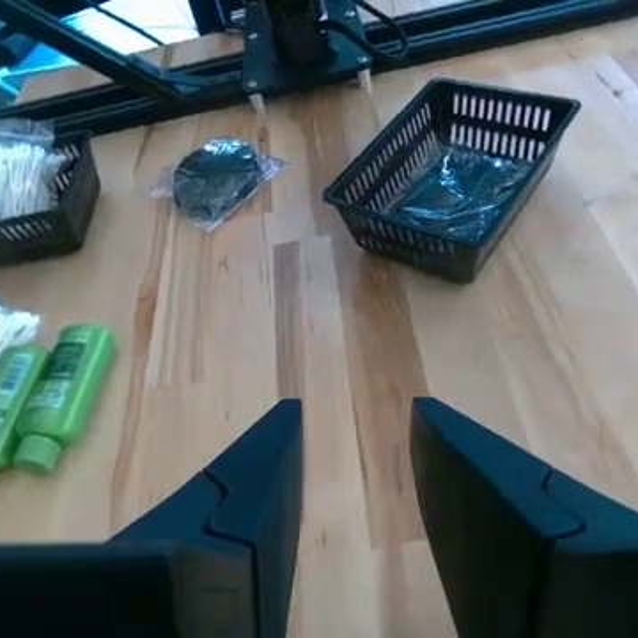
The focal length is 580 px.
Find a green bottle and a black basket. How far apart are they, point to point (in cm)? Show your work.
Green bottle: at (57, 408), depth ≈ 34.0 cm
Black basket: at (505, 123), depth ≈ 41.9 cm
Gap in the image plane ≈ 35.3 cm
Depth gap = 41.9 - 34.0 = 7.9 cm
Total distance = sqrt(gap in the image plane^2 + depth gap^2) = sqrt(35.3^2 + 7.9^2) = 36.2 cm
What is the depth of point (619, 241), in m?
0.37
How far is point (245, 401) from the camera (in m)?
0.35
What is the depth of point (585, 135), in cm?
44.1
